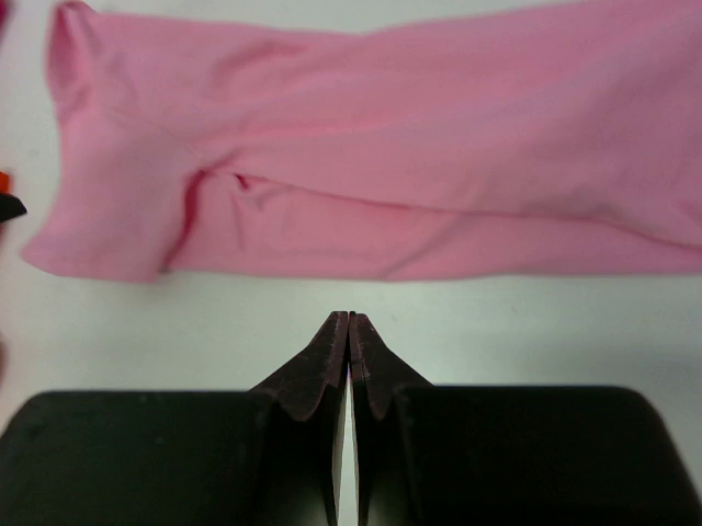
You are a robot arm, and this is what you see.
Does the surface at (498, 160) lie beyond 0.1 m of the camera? Yes.
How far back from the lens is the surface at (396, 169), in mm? 301 mm.
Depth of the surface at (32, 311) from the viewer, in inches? 17.9 in.
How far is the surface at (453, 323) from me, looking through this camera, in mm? 285 mm.
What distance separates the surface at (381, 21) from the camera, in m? 0.313 m.
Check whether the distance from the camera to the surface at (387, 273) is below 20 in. Yes.
